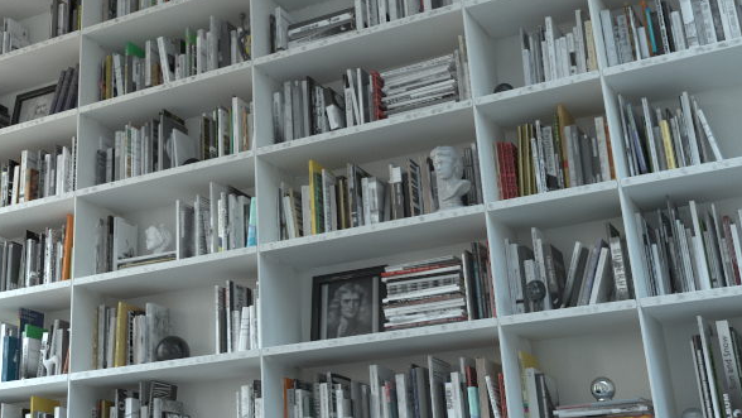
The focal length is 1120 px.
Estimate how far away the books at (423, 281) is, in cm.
383.1
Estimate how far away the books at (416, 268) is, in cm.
384.1
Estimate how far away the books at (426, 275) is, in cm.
383.4
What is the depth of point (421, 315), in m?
3.789
